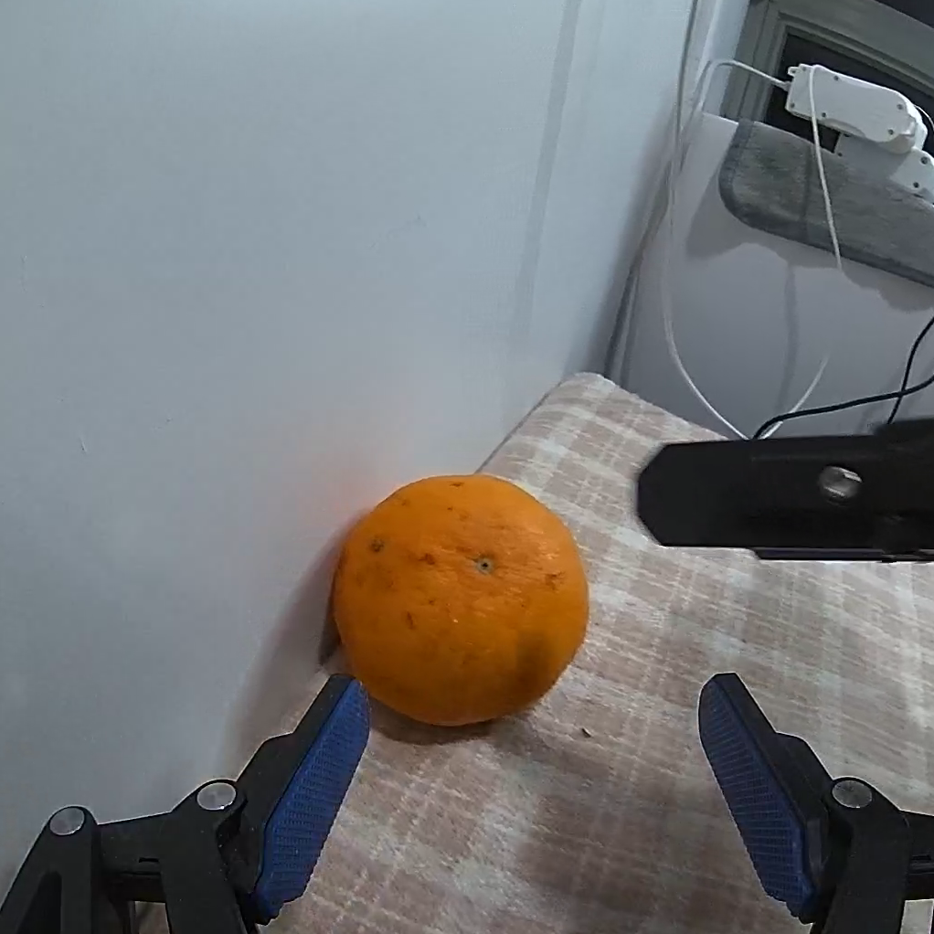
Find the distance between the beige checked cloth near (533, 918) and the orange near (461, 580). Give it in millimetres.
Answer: about 90 mm
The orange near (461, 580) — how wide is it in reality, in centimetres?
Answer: about 6.8 cm
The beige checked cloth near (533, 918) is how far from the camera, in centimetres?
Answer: about 11.8 cm
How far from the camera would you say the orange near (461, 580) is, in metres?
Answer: about 0.137 m
